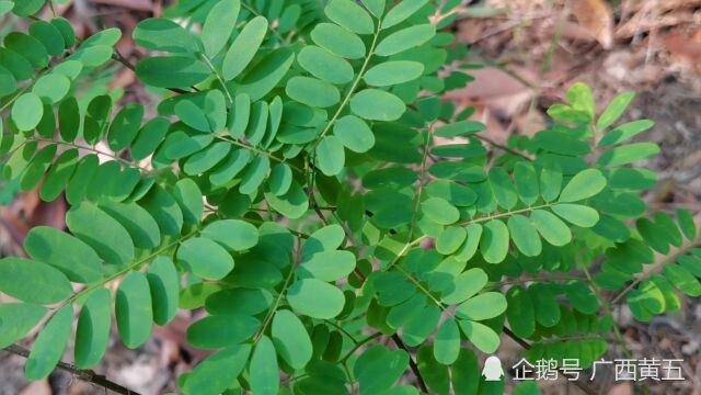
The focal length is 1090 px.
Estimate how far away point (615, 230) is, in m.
0.389
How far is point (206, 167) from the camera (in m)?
0.347
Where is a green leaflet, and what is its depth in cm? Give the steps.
Position in the image: (93, 328)
Opposite edges: (84, 368), (102, 288)
Size in the image = sqrt((102 - 84)^2 + (368 - 288)^2) = 82 px
Real size ≈ 2.4 cm
Depth = focal length * real size / size in the image = 1090 * 2.4 / 82 = 31.9 cm
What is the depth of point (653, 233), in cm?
42.0
